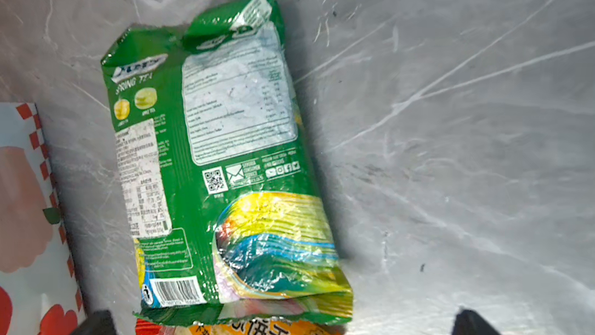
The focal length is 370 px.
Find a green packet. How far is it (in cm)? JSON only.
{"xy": [230, 230], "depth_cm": 18.8}
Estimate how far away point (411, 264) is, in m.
0.178
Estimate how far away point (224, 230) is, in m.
0.189
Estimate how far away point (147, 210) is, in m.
0.209
